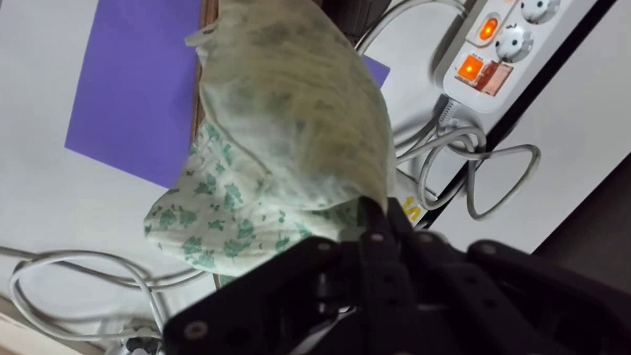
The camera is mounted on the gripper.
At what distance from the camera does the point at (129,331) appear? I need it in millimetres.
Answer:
The camera is 584 mm from the point at (129,331).
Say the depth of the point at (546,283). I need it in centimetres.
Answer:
The depth is 10.5 cm.
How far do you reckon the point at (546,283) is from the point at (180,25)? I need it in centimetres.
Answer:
~43.6 cm
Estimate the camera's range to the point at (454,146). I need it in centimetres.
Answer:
The depth is 48.9 cm.
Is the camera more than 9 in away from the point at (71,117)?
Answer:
Yes
